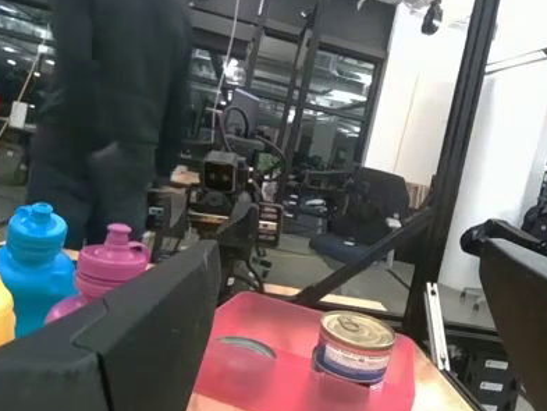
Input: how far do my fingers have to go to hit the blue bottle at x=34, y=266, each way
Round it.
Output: 0.27 metres left, 0.16 metres down, 0.26 metres forward.
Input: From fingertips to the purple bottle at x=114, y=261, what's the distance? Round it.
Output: Roughly 0.26 metres.
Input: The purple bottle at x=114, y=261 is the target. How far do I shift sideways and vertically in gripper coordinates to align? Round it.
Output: 0.15 metres left, 0.11 metres down.
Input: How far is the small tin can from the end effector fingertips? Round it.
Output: Roughly 0.40 metres.
